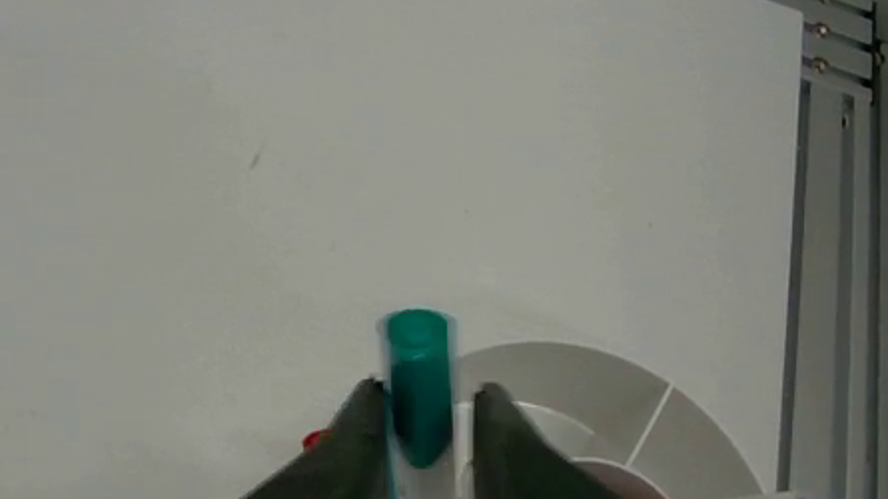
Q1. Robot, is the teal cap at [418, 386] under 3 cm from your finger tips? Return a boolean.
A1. True

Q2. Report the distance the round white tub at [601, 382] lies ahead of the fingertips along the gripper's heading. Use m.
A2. 0.076 m.

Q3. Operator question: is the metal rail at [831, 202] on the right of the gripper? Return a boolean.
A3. True

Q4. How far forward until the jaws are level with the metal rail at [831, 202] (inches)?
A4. 9.4 in.

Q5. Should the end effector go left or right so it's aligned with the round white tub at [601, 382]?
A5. Right.

